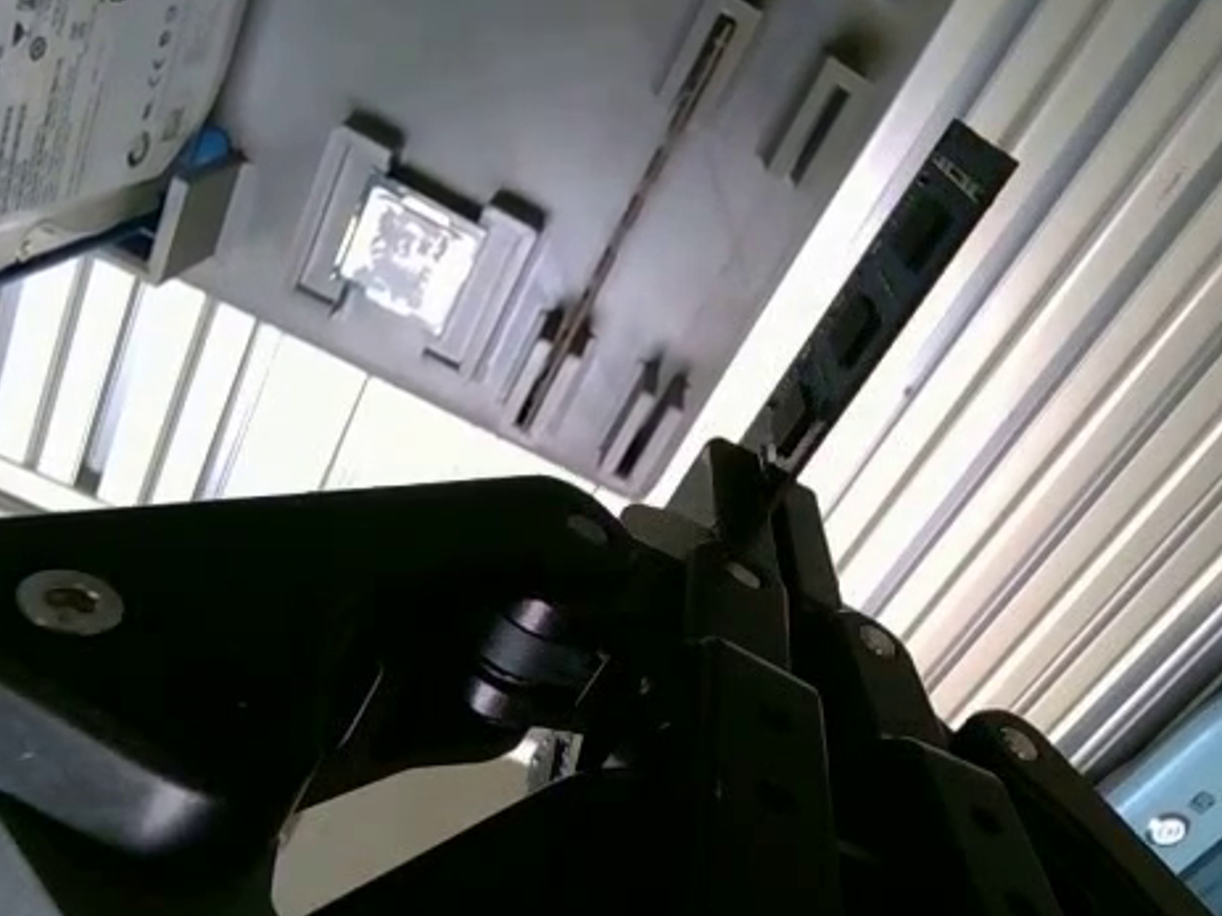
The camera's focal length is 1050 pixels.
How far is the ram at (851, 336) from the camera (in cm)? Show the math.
Physical size ~ 5.0 cm
Opposite edges: (774, 450), (983, 143)
Size in pixels = sqrt((983 - 774)**2 + (450 - 143)**2) = 371 px
Depth = focal length * physical size / size in pixels = 1050 * 5.0 / 371 = 14.2 cm
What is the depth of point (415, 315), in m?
0.33
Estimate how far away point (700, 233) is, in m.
0.32
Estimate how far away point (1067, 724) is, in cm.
42.3
